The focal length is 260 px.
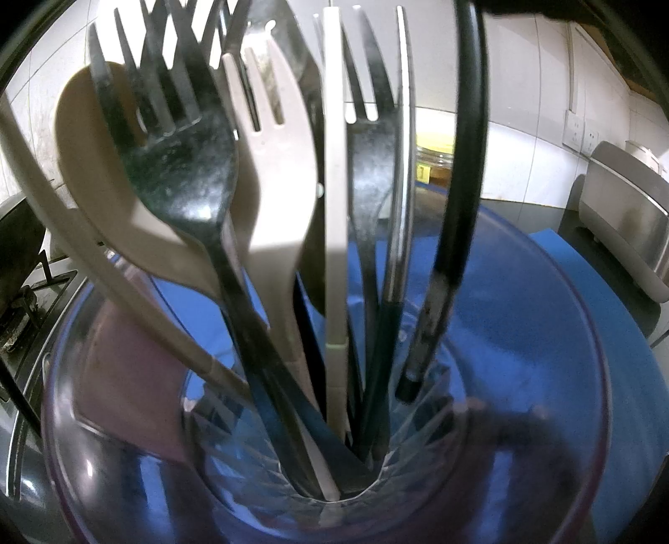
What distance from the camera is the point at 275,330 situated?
60 millimetres

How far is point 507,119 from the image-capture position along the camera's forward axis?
0.963 feet

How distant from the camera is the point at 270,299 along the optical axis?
0.192 ft

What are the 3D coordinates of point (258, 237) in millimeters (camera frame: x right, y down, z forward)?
(-15, -11, 55)

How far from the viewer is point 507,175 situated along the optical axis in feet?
1.20

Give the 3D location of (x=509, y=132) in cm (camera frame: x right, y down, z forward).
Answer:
(33.1, -27.3, 30.9)

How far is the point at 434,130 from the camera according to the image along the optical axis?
317 mm

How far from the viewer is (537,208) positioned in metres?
0.39

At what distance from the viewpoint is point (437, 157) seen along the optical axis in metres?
0.28

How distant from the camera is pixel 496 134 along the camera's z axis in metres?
0.31

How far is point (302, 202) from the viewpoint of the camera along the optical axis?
0.05 m

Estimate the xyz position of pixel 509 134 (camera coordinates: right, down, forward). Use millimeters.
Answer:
(332, -271, 311)
